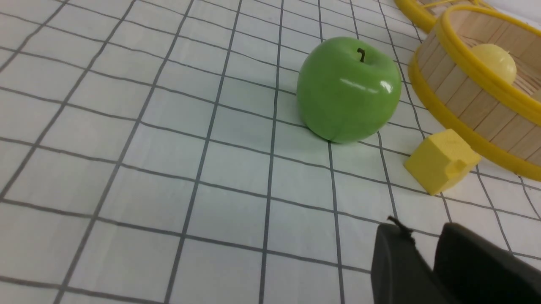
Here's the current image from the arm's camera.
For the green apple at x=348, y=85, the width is 8 centimeters.
